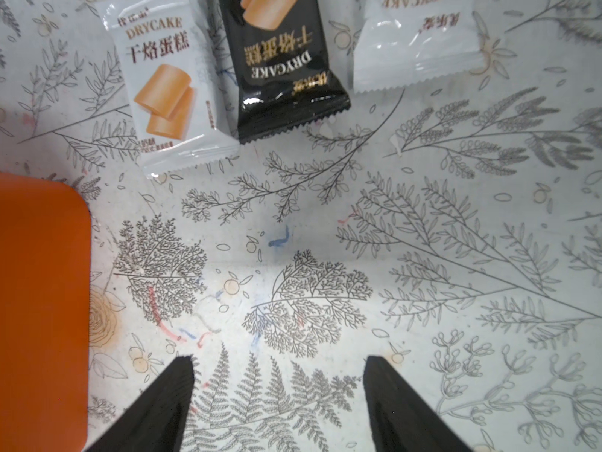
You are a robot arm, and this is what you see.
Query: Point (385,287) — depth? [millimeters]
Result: 143 mm
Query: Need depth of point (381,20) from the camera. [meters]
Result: 0.113 m
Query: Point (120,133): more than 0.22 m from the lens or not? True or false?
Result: false
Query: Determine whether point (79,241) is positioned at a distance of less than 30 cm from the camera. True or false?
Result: true
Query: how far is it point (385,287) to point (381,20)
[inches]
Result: 4.7 in
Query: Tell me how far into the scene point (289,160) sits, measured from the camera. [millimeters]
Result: 135 mm
